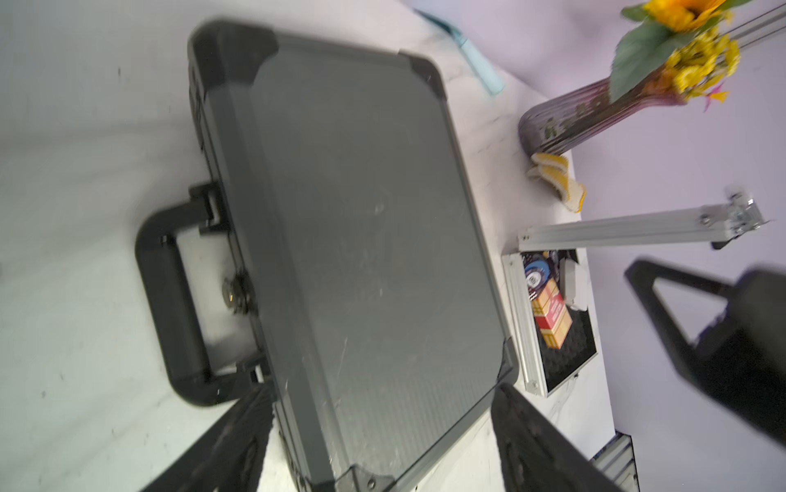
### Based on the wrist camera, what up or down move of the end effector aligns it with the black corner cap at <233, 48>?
up: 11.0 cm

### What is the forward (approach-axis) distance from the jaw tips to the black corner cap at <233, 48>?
13.0 cm

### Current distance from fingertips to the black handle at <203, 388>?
17.8 cm

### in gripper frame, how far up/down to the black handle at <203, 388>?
down: 9.1 cm

